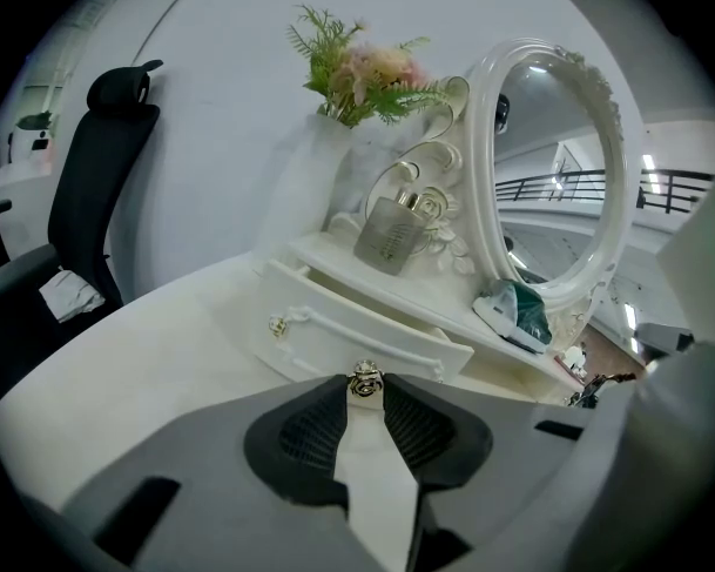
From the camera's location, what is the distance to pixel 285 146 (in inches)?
9.41

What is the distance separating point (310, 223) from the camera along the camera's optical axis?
0.776 ft

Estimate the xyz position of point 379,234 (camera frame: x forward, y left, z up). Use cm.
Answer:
(18.7, -2.4, 5.6)

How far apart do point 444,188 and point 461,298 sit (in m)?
0.182

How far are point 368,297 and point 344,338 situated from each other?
53mm

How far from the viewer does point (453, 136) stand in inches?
7.64

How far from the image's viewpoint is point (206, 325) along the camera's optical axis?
5.58 inches

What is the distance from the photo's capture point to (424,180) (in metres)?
0.229

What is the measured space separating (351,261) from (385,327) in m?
0.094

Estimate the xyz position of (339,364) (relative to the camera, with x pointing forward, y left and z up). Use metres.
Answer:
(0.118, 0.013, -0.056)

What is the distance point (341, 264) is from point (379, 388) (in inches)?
4.20

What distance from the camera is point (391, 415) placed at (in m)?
0.094

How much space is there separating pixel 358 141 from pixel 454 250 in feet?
0.788

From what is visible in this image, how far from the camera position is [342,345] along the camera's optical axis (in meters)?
0.115

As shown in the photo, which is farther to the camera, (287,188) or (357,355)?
(287,188)

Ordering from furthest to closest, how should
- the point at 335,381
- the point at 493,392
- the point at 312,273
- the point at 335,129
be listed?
the point at 493,392 > the point at 335,129 > the point at 312,273 > the point at 335,381

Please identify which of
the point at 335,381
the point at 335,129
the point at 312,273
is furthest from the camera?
the point at 335,129

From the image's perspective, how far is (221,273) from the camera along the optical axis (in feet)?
0.702

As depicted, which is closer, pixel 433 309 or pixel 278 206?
pixel 433 309

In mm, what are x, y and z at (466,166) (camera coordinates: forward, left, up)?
(204, -158, 176)

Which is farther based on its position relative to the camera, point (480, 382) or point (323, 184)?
point (480, 382)

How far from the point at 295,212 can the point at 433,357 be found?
23.0cm

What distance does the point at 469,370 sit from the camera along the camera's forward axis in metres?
0.266
